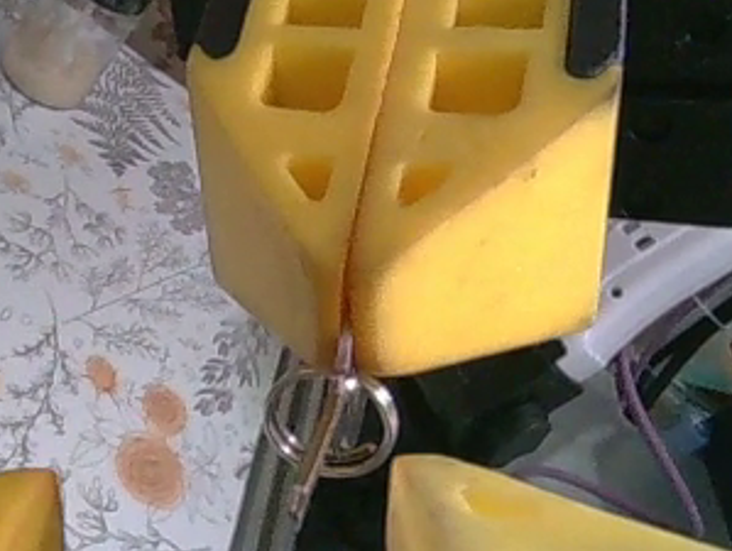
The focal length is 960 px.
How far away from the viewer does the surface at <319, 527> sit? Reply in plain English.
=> Looks like 52.0 cm.
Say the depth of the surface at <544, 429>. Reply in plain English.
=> Approximately 50.6 cm.
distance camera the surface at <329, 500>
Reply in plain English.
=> Its depth is about 53.4 cm.
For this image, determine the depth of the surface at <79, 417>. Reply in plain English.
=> Approximately 46.4 cm.
